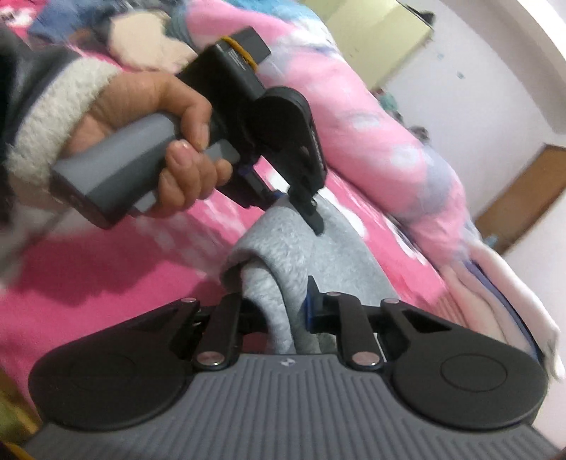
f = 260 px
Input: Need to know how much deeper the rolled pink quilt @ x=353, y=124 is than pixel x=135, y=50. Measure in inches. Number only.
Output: 10.1
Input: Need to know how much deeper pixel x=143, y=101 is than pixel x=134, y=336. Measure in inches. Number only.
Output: 2.8
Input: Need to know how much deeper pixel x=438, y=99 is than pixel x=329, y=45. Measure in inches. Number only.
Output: 53.3
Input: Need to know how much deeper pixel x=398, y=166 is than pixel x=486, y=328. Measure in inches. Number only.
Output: 14.4
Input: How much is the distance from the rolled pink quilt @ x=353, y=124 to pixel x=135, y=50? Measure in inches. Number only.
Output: 21.7
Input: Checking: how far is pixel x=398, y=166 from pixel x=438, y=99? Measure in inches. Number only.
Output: 79.5
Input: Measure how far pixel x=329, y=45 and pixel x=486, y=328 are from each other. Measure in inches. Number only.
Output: 31.8
